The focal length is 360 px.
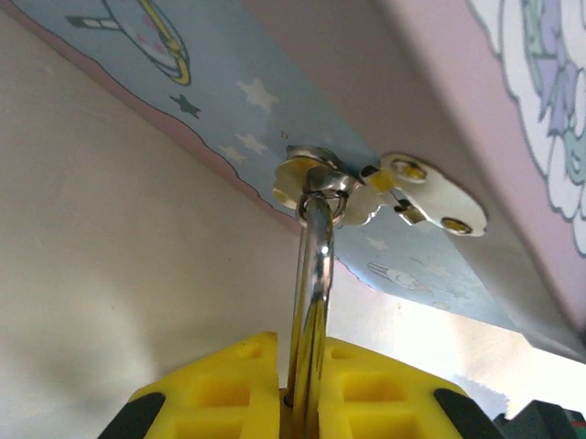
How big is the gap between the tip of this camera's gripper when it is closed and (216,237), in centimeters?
3.9

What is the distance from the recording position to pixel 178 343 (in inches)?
3.86

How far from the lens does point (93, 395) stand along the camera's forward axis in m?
0.09

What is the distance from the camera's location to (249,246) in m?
0.11

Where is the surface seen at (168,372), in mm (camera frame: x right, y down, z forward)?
(-34, 42, 97)

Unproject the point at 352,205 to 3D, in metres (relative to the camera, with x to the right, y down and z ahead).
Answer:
(0.012, -0.003, 0.075)

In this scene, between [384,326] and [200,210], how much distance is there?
9.9cm

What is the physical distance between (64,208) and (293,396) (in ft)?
0.21

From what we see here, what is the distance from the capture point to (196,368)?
0.07 m

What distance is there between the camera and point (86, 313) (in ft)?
0.27

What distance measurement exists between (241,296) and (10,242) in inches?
2.31

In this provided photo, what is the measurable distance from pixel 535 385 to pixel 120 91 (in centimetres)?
35.8

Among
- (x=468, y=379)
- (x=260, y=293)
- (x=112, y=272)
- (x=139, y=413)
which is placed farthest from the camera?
(x=468, y=379)

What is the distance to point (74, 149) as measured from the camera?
7.9 cm

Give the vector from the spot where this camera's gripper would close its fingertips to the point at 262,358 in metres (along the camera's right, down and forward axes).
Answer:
(-0.008, -0.005, -0.016)

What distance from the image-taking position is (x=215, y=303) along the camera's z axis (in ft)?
0.34

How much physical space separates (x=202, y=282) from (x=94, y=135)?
0.05 metres

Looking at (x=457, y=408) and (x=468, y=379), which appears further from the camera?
(x=468, y=379)

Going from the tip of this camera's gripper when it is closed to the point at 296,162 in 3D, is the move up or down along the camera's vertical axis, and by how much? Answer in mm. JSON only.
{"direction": "up", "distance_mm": 46}

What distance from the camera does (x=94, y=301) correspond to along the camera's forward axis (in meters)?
0.08

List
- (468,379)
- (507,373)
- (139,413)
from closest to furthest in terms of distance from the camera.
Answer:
(139,413) < (468,379) < (507,373)

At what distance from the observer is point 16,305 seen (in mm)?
75

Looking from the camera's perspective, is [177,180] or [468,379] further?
[468,379]

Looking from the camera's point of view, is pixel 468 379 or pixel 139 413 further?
pixel 468 379

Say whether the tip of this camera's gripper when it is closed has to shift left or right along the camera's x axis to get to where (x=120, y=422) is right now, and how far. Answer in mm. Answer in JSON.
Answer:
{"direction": "left", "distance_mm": 28}

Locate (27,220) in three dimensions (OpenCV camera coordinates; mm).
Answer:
(-56, 0, 75)

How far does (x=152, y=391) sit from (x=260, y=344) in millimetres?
27
